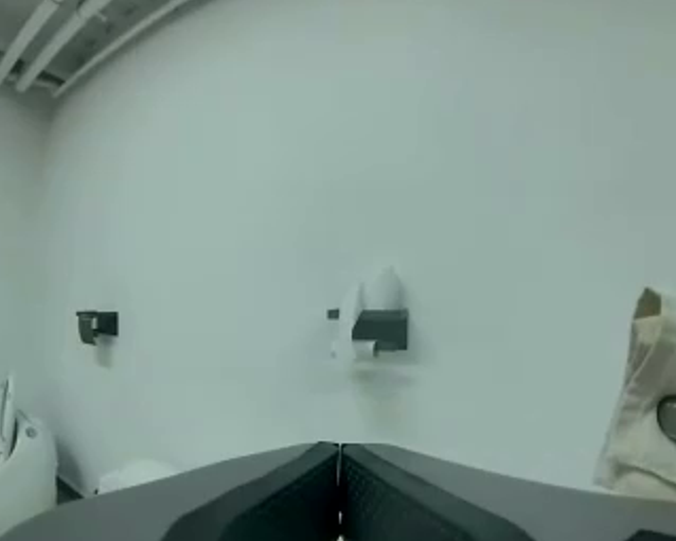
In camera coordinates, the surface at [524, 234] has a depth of 69.8 cm.
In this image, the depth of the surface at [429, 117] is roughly 80.8 cm.
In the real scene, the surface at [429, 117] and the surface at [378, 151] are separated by 16.7 cm, point to point.
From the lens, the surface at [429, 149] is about 80.1 cm away.
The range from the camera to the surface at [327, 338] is 84.7 cm.
